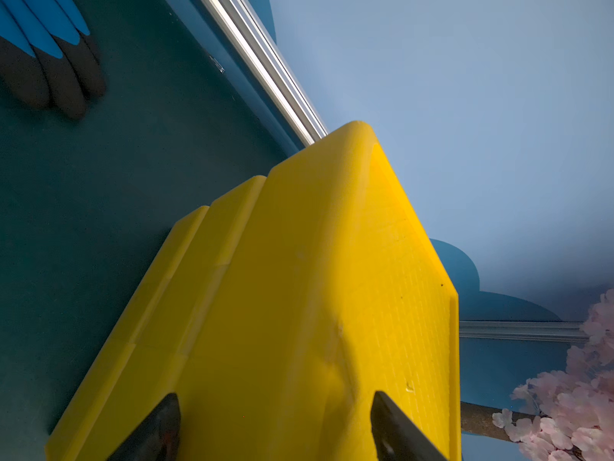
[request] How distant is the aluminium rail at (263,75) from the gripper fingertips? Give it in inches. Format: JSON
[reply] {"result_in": 14.2}
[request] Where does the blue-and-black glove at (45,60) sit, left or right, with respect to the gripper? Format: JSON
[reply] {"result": "left"}
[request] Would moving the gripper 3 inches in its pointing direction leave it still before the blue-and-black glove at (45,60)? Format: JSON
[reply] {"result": true}
